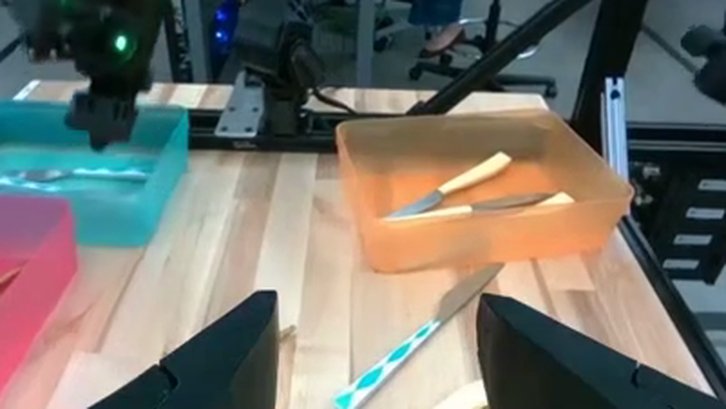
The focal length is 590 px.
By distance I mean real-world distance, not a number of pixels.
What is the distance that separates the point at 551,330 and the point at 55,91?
0.897 metres

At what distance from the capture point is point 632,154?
0.732 metres

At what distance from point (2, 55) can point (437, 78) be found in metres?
2.278

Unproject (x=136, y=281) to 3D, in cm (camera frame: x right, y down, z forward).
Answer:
(-20.7, 7.0, 51.9)

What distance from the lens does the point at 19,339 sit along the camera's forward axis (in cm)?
43.2

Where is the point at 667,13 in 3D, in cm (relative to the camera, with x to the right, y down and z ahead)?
(190.2, -120.0, 381.3)

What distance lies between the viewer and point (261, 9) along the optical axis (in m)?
0.636

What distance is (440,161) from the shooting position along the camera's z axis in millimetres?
698

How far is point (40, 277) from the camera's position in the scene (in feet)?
1.497

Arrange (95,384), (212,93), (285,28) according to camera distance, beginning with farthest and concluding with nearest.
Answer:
(212,93) → (285,28) → (95,384)

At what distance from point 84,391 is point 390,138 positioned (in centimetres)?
40.9

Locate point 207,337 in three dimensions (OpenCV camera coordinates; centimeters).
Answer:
(-2.2, 1.9, 8.2)

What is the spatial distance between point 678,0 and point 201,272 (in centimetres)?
441.2

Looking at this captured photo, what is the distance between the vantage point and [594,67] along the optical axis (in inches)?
26.60

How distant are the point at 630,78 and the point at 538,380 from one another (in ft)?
10.991

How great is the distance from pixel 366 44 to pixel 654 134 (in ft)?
4.593

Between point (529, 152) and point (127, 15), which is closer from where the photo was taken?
point (127, 15)

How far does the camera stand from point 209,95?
2.758ft

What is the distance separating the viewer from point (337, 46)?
292.0 centimetres

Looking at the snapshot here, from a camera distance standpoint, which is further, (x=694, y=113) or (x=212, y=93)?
(x=694, y=113)

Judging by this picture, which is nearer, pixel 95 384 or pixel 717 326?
pixel 95 384

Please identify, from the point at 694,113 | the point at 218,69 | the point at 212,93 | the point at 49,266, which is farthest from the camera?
the point at 694,113

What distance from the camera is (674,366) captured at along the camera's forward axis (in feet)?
1.557
